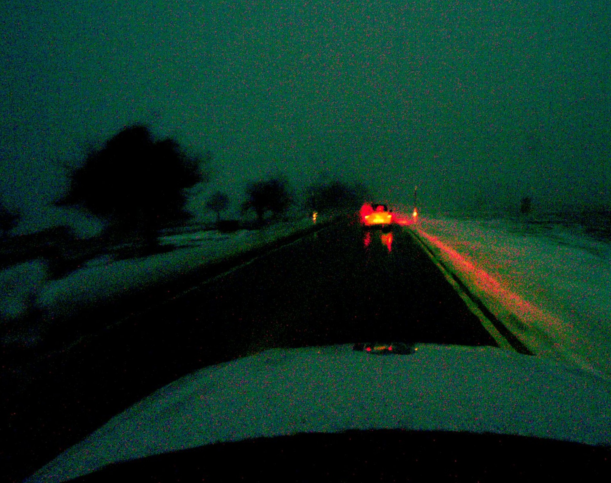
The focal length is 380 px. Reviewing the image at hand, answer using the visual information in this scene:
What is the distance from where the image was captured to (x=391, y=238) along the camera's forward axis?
2142 centimetres

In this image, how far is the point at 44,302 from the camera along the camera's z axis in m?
6.98

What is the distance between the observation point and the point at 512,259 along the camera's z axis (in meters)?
8.91

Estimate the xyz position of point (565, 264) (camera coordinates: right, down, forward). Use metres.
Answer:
(6.11, 0.57, 8.10)

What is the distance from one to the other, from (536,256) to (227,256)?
8.14m

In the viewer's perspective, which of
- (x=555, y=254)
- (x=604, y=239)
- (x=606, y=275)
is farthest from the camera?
(x=604, y=239)

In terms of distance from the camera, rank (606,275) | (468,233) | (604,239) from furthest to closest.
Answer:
1. (468,233)
2. (604,239)
3. (606,275)

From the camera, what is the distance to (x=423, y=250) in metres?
10.9

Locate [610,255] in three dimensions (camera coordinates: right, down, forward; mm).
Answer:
(8134, 425, 8962)

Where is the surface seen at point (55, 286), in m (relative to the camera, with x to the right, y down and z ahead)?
(-4.92, 0.82, 9.11)

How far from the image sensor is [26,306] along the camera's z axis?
6811 millimetres

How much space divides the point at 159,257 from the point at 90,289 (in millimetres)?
4968

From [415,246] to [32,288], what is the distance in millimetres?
9560

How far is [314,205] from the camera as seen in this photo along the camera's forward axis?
1020 inches

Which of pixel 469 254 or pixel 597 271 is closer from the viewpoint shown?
pixel 597 271

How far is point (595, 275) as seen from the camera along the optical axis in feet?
21.8

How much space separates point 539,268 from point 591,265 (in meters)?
1.40

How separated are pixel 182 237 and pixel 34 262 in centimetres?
913

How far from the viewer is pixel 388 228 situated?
21378 millimetres

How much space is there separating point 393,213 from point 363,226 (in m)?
1.81

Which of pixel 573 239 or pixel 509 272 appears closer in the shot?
pixel 509 272

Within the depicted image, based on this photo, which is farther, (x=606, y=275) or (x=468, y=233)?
(x=468, y=233)

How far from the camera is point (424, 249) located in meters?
11.0
